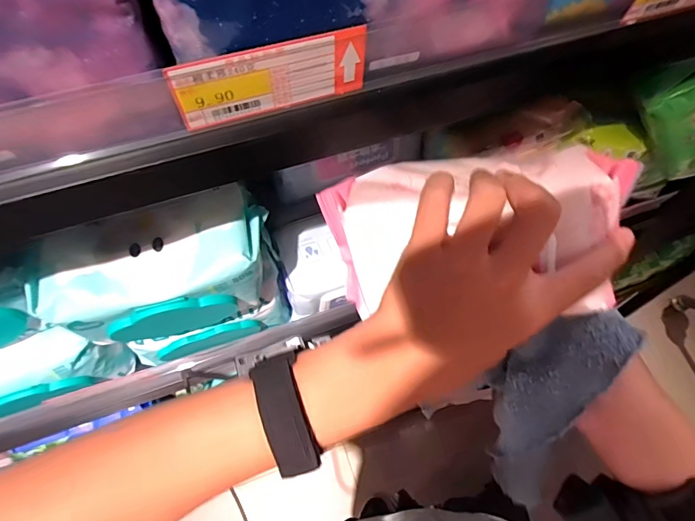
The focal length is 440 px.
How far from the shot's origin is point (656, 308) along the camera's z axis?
154.6 cm

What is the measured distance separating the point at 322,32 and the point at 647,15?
21.2 centimetres

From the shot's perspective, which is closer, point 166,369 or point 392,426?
point 166,369

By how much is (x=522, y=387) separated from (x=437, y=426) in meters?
1.19

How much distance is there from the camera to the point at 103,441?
0.59m

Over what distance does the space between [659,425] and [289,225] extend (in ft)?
1.11

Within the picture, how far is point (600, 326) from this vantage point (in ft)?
0.92

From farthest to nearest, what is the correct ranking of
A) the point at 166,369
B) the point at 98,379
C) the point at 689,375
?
the point at 689,375
the point at 166,369
the point at 98,379

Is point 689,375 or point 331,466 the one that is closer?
point 331,466

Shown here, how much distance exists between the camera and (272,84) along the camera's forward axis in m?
0.22

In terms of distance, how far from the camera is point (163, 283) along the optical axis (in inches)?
12.56

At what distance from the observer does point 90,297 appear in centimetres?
30.9

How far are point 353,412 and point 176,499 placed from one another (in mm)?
640

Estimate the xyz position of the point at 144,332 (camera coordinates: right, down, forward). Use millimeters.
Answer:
(-169, 60, 367)

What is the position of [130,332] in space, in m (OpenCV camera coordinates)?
(-0.175, 0.058, 0.355)

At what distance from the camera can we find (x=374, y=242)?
0.929ft

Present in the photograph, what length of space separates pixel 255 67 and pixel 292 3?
0.03m

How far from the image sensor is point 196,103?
0.21 metres

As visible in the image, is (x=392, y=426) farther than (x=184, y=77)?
Yes

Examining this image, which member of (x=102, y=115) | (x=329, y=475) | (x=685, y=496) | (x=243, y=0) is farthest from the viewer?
(x=329, y=475)

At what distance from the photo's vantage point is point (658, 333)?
1.50m

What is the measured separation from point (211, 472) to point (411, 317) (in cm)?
72.5

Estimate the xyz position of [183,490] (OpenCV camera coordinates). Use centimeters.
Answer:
(-27.7, 38.8, 74.3)
